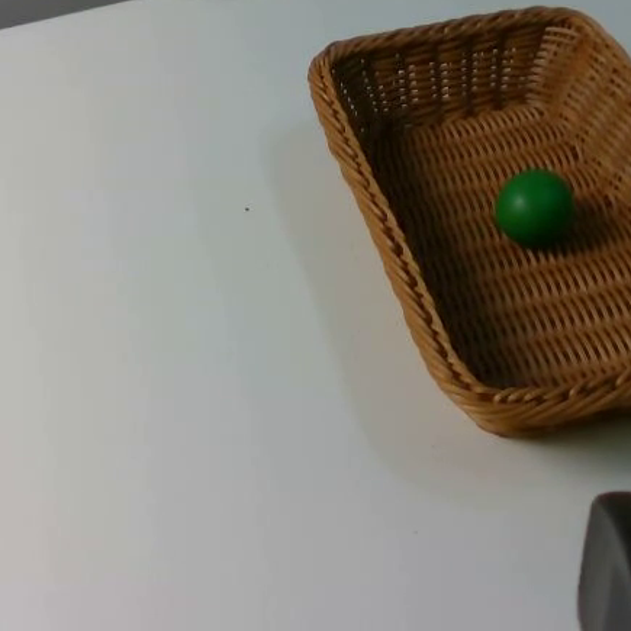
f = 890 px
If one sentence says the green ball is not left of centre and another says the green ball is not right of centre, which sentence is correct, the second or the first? the first
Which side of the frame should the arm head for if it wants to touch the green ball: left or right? right
